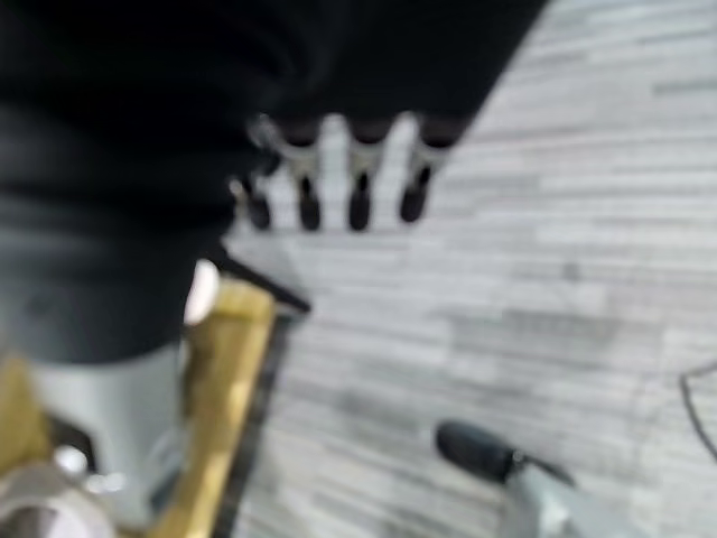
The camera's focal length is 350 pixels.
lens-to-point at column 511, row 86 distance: 71.2 cm
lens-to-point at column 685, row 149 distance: 55.0 cm
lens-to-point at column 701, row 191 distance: 52.3 cm
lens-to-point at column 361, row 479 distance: 58.9 cm
